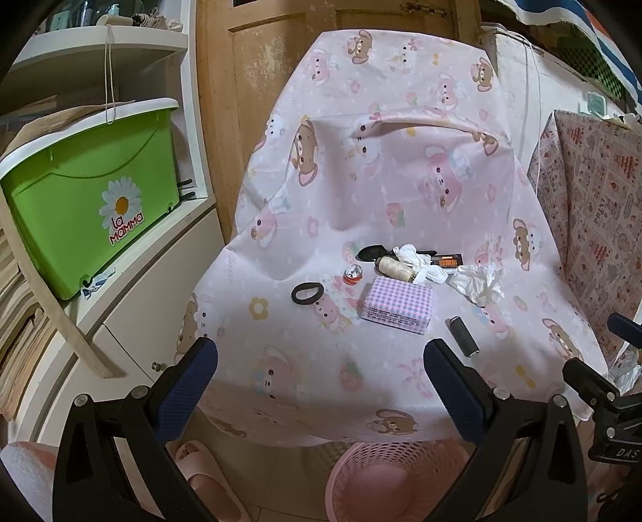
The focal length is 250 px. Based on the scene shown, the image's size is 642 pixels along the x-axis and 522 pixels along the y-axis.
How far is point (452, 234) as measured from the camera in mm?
311

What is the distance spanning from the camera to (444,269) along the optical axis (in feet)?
1.054

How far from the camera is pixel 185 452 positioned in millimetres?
408

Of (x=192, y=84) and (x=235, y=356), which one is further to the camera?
(x=192, y=84)

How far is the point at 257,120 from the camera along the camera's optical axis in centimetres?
60.0

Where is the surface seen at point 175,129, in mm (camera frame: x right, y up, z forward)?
(-377, 363, 491)

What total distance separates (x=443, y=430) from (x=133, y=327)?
49.9 cm

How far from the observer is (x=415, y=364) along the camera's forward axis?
215 millimetres

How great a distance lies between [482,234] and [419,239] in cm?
10.7

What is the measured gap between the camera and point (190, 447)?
428 mm

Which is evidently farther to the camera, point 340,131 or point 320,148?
point 320,148

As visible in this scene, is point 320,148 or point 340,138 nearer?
point 340,138

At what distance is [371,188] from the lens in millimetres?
300

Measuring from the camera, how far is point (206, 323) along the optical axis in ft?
0.840

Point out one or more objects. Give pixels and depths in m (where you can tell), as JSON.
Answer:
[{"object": "crumpled white tissue", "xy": [419, 263], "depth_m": 0.314}, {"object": "pink slipper", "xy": [200, 473]}, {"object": "green storage bin", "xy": [92, 200]}, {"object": "black cylinder", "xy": [463, 335], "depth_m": 0.227}, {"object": "cloth-draped tabletop", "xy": [361, 361], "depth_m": 0.224}, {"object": "lilac gingham box", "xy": [398, 303], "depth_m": 0.245}]

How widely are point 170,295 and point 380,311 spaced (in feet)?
1.430

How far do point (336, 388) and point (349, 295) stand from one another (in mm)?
126

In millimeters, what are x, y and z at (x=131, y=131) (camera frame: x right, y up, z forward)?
(-350, 253, 305)
